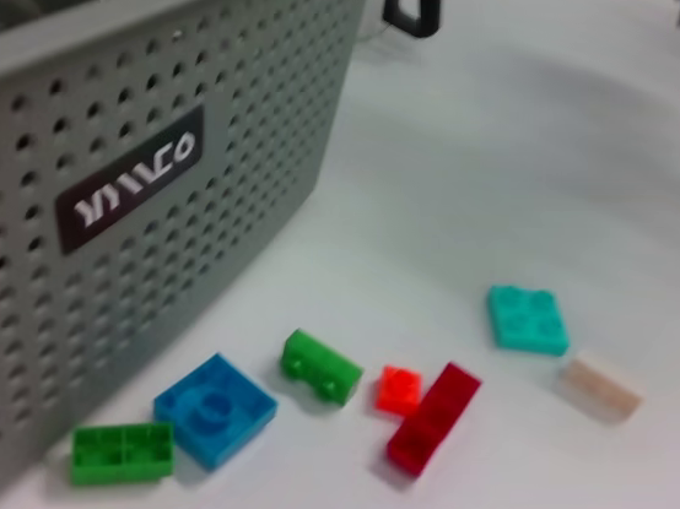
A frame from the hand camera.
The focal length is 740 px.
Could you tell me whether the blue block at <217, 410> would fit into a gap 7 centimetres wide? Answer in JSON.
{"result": true}

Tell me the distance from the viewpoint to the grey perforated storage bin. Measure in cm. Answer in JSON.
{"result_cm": 20.3}

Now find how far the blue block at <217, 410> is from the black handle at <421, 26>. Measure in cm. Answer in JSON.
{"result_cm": 32.2}

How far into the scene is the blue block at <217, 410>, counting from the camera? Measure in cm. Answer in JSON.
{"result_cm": 27.3}

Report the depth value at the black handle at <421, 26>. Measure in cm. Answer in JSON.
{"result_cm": 50.2}

